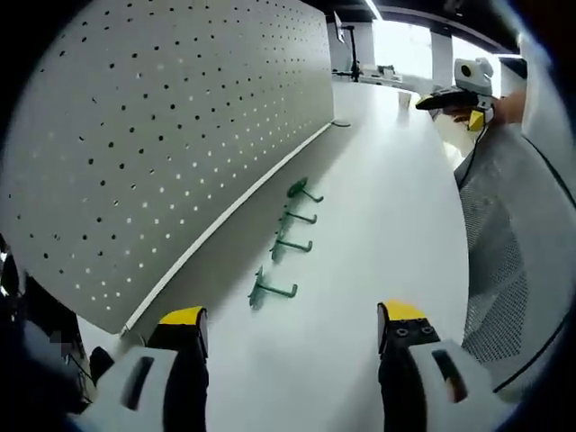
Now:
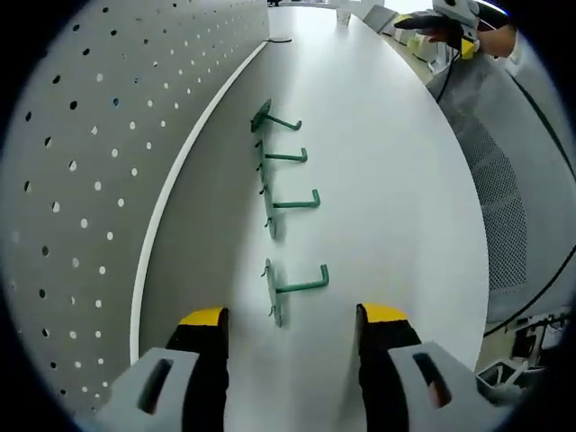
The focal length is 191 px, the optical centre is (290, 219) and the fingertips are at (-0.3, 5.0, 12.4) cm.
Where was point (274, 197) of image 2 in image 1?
[283, 238]
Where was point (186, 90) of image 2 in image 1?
[243, 165]
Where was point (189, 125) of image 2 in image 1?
[239, 192]
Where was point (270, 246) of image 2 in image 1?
[268, 263]
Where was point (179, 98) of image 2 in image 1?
[236, 170]
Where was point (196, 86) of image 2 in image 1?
[253, 163]
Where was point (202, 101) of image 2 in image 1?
[255, 174]
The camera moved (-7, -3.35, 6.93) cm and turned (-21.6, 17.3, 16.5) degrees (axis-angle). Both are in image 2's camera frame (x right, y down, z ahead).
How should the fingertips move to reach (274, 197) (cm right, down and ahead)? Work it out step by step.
Same point in image 1: (283, 238)
Lens distortion: small
With the camera's turn undone = (283, 238) rotated by (21.6, -17.3, -16.5) degrees = (217, 174)
Shift in x = 217 - 274 = -57 px
Pixels from centre = 217 - 290 = -73 px
Depth = (focal length * move right - pixels from centre * move ahead) / shift = (191 * (-7) - (-73) * 6.93) / (-57) = (-1337 - (-505.89)) / (-57) = -831.11 / (-57) = 14.6 cm
Right of the camera = (x - centre x) * depth / focal length = (274 - 290) * 14.6 / 191 = -1.2 cm
Down from the camera = (y - centre y) * depth / focal length = (197 - 219) * 14.6 / 191 = -1.7 cm
Offset = (right, down, depth) - fingertips = (-1.2, -1.7, 14.6) - (-0.3, 5.0, 12.4) = (-0.9, -6.7, 2.2) cm
If I closed now, would that point be between the fingertips? no
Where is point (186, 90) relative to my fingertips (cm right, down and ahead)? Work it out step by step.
Same point in image 1: (243, 165)
Lens distortion: too large to triangulate
Depth ~ 13.9 cm
Right of the camera ~ -10.6 cm
Down from the camera ~ -13.1 cm
Offset = (right, down, depth) - fingertips = (-10.6, -13.1, 13.9) - (-0.3, 5.0, 12.4) = (-10.3, -18.1, 1.5) cm
If I closed now, would that point be between the fingertips? no
